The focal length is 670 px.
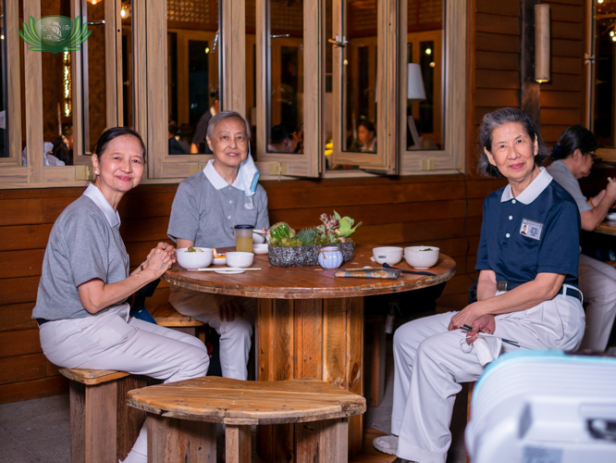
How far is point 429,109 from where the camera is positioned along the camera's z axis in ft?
16.1

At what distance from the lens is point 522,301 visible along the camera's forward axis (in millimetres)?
2312

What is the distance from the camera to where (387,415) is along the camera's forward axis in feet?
10.5

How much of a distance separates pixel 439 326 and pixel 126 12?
7.59 feet

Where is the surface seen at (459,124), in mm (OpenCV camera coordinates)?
(1078, -761, 4754)

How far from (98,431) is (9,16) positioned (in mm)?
2070

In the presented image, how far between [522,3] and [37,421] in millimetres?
4191

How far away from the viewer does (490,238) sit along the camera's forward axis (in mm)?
2553

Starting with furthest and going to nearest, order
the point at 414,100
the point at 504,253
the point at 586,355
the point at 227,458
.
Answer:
the point at 414,100
the point at 504,253
the point at 227,458
the point at 586,355

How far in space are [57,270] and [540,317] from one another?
5.50 ft

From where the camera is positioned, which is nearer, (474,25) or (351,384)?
(351,384)

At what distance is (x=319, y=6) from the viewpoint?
12.9 ft

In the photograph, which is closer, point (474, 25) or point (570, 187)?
point (570, 187)

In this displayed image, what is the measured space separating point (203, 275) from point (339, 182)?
2.08 m

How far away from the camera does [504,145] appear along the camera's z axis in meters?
2.42

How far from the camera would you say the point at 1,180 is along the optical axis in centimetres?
320

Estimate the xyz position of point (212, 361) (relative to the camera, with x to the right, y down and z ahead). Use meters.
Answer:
(-0.50, 0.68, 3.47)

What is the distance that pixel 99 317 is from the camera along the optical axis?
2.32 m

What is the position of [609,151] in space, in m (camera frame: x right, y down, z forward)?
(2.46, -0.65, 5.43)

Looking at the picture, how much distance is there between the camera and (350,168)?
14.2 feet

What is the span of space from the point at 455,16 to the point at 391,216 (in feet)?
4.81

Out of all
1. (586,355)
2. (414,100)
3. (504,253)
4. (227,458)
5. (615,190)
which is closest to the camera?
(586,355)

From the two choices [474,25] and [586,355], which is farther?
[474,25]
